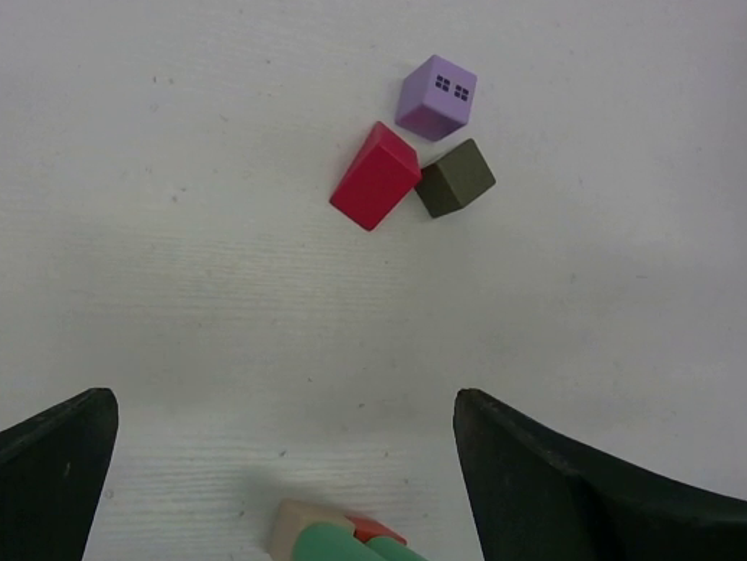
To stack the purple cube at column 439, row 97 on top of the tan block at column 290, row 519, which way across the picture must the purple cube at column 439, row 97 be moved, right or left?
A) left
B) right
A)
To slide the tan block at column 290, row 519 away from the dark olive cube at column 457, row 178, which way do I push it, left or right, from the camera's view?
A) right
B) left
B)
